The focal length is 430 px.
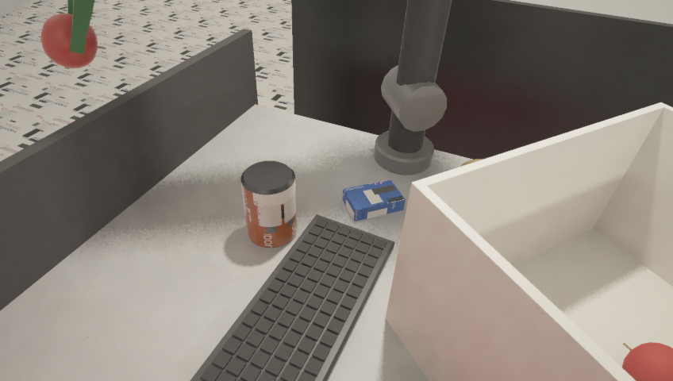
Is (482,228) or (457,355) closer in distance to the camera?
(457,355)

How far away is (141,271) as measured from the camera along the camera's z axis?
0.584 metres

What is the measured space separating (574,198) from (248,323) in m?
0.459

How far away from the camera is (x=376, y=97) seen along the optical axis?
108.4 cm

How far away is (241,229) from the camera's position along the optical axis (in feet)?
2.144

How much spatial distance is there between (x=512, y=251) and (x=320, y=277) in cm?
26.5

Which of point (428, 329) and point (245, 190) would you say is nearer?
point (428, 329)

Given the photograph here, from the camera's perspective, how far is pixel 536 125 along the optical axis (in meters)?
0.966

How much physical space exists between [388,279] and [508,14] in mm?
613

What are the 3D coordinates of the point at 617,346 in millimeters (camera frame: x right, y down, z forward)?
(344, 191, 521)

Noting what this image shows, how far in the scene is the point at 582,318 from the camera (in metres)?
0.550

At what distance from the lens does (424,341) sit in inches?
18.30

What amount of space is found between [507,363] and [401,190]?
0.419 m

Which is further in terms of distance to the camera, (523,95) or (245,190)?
(523,95)

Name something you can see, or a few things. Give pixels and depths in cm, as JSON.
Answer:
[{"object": "keyboard", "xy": [302, 308], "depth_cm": 53.2}, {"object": "can", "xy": [270, 203], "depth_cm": 56.8}, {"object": "box", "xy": [373, 200], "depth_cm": 68.1}]

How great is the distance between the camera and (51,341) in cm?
49.9

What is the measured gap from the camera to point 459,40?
36.40 inches

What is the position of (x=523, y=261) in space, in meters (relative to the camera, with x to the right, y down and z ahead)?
(0.273, 0.104, 0.623)
